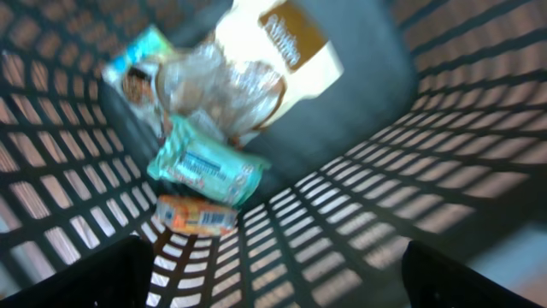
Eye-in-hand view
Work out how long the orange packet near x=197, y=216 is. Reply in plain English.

My estimate is 8.8 centimetres.

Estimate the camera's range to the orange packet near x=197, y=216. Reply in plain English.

Somewhere near 29.7 centimetres.

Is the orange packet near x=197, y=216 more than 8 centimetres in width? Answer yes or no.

no

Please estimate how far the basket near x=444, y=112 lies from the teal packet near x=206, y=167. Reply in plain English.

Around 26.1 centimetres.

